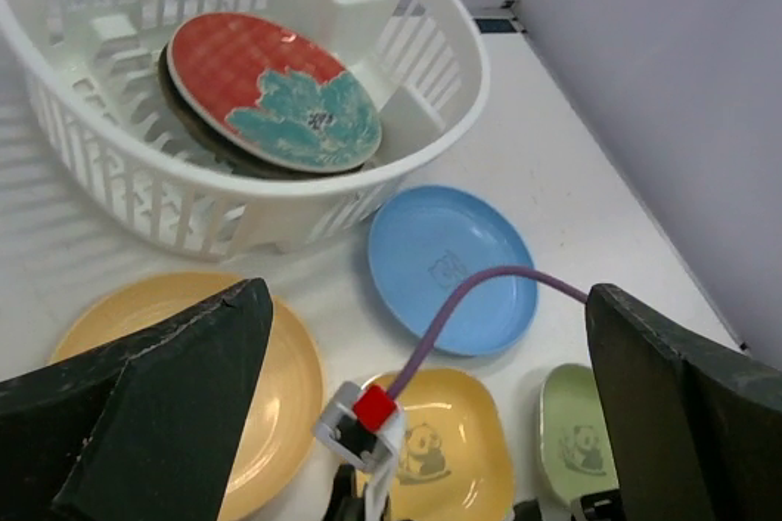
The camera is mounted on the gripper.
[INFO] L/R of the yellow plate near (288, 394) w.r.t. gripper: left
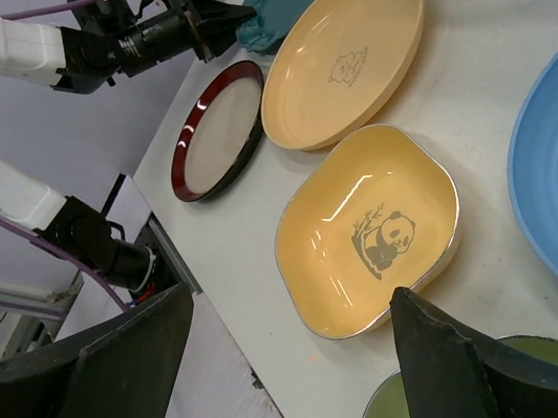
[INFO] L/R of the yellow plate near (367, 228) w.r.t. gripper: right
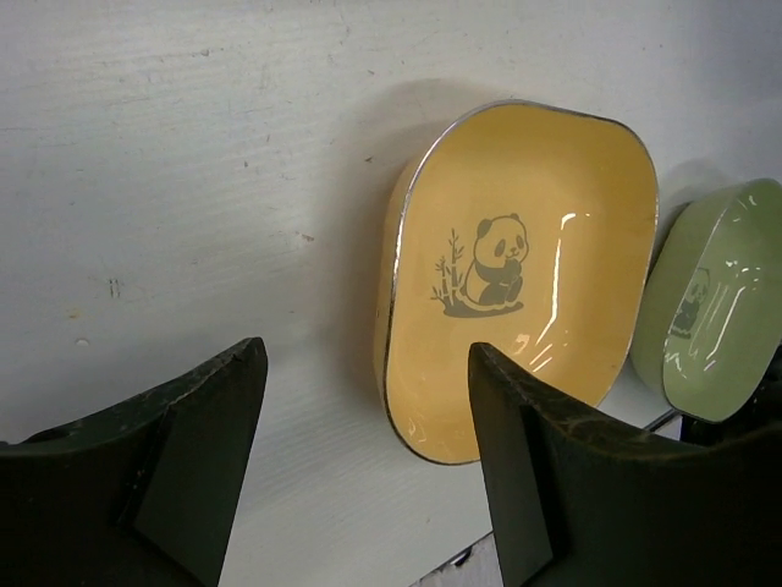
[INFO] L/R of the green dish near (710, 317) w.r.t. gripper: right
